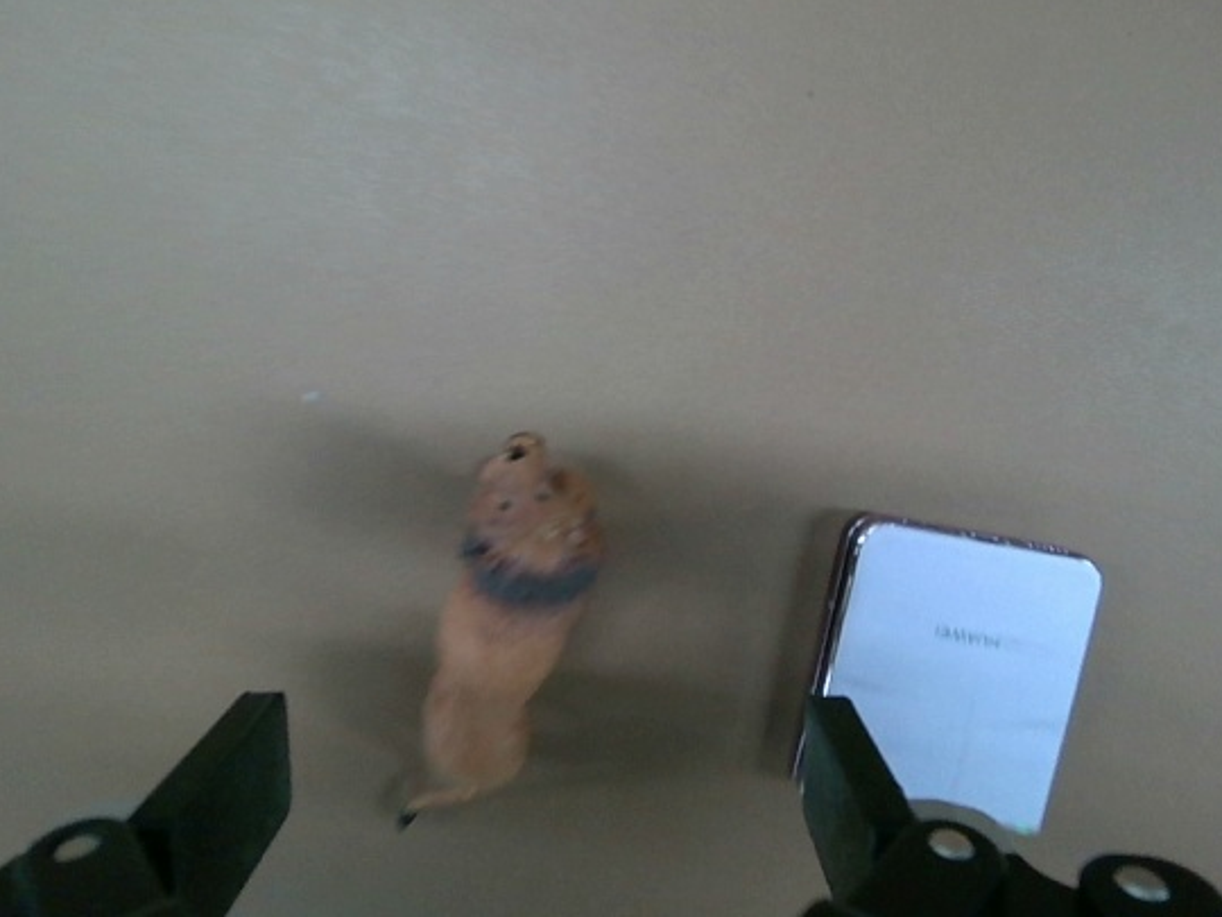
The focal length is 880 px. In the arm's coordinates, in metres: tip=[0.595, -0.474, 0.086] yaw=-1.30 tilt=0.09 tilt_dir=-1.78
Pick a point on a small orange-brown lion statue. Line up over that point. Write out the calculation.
Small orange-brown lion statue: at (510, 623)
Going straight down, the gripper lands at: (546, 620)
Error right in the picture ≈ -0.008 m
Error up in the picture ≈ 0.000 m
Picture right, in the arm's axes = (cos(yaw), sin(yaw)) = (cos(-1.30), sin(-1.30)) = (0.267, -0.964)
Picture up, in the arm's axes = (-sin(yaw), cos(yaw)) = (0.964, 0.267)
Move = error right × picture right + error up × picture up = -0.008 × (0.267, -0.964) + 0.000 × (0.964, 0.267) = (-0.002, 0.008) m
Target = tip + move = (0.595, -0.474) + (-0.002, 0.008) = (0.593, -0.466) m
Distance to move = √((-0.002)² + 0.008²) = 0.008 m
Lined up to begin with (within 0.02 m)? 0.008 < 0.02, so yes
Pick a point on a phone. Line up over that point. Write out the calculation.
Phone: at (965, 671)
Going straight down, the gripper lands at: (546, 620)
Error right in the picture ≈ 0.119 m
Error up in the picture ≈ -0.033 m
Picture right, in the arm's axes = (cos(yaw), sin(yaw)) = (cos(-1.30), sin(-1.30)) = (0.267, -0.964)
Picture up, in the arm's axes = (-sin(yaw), cos(yaw)) = (0.964, 0.267)
Move = error right × picture right + error up × picture up = 0.119 × (0.267, -0.964) + (-0.033) × (0.964, 0.267) = (0.000, -0.124) m
Target = tip + move = (0.595, -0.474) + (0.000, -0.124) = (0.595, -0.598) m
Distance to move = √(0.000² + (-0.124)²) = 0.124 m
Lined up to begin with (within 0.02 m)? 0.124 ≥ 0.02, so no
